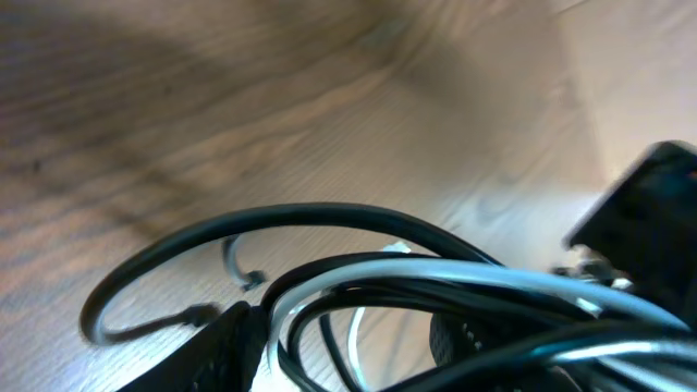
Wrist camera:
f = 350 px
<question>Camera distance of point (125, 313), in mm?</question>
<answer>The camera is 195 mm from point (125, 313).</answer>
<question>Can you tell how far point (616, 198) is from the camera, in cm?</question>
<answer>12.5 cm or so.</answer>
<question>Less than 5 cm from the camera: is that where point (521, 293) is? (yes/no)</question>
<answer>No.</answer>
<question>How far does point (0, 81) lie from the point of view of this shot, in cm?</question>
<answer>It's roughly 17.2 cm from the lens.</answer>
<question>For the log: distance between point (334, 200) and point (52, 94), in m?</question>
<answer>0.191 m or so.</answer>
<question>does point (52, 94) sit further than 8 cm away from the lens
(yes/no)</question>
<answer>Yes.</answer>
